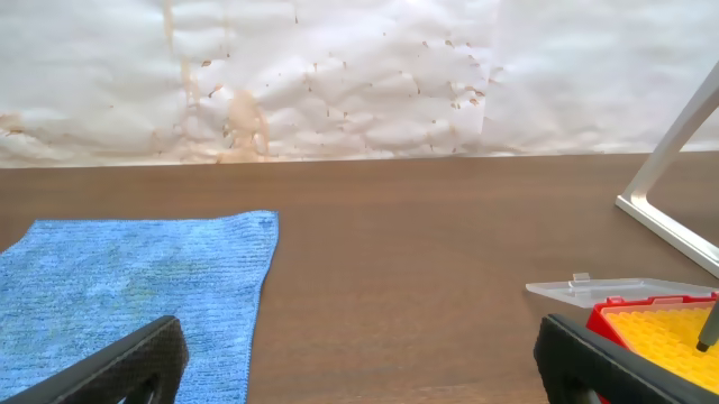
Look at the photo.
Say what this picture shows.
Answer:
The picture shows a gripper's view of a brown table with a blue cloth, an open red and yellow box, and a white metal frame in front of a stained white sheet.
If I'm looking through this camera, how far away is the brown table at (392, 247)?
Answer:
Looks like 41.0 centimeters.
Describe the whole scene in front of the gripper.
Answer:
A brown wood-look tabletop has a blue cloth lying on the left and a red box with a yellow perforated top and a clear lid on the right. A white metal frame stands at the right edge, and a stained white sheet covers the background. Two dark gripper fingers reach in from the bottom of the view.
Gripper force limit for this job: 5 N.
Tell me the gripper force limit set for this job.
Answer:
The gripper force limit is 5 N.
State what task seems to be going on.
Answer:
The gripper seems to be working at a table with an open red and yellow box, but the exact task isn't clear.
